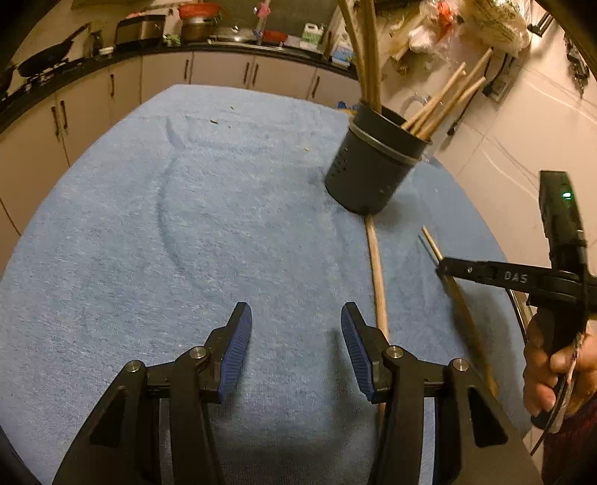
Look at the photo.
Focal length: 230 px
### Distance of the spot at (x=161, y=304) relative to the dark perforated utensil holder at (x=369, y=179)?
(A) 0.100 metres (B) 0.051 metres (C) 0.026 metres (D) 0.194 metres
(D) 0.194 metres

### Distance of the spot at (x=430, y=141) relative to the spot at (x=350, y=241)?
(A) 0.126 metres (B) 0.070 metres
(A) 0.126 metres

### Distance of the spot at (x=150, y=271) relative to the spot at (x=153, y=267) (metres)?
0.003 metres

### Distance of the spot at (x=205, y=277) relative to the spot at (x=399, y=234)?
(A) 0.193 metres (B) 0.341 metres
(A) 0.193 metres

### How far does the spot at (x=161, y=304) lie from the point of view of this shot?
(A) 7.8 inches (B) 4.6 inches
(B) 4.6 inches

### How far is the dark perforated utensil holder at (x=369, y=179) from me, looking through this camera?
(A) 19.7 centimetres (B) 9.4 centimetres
(A) 19.7 centimetres

